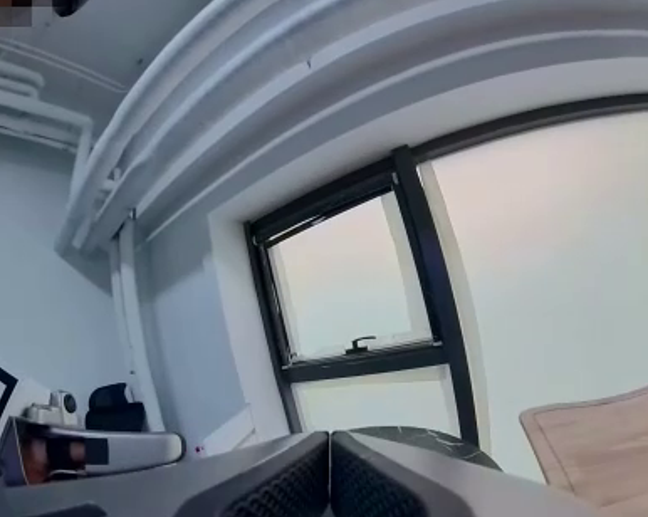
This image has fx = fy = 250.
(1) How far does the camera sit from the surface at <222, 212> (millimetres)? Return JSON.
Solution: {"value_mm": 1277}
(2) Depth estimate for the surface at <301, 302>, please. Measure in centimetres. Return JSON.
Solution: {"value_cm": 136.4}
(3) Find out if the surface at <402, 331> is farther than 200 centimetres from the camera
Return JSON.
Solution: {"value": false}
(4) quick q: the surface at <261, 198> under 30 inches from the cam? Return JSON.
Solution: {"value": false}
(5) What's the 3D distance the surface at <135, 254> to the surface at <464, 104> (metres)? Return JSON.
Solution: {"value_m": 2.017}
